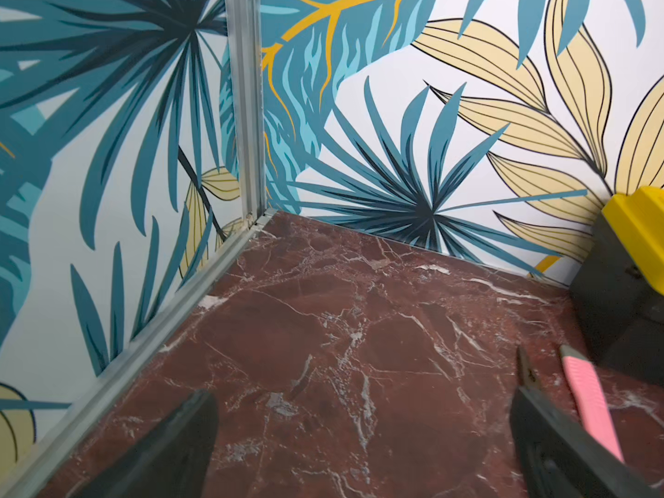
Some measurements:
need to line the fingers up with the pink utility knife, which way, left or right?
right
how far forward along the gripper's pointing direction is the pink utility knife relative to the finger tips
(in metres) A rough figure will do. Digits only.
0.19
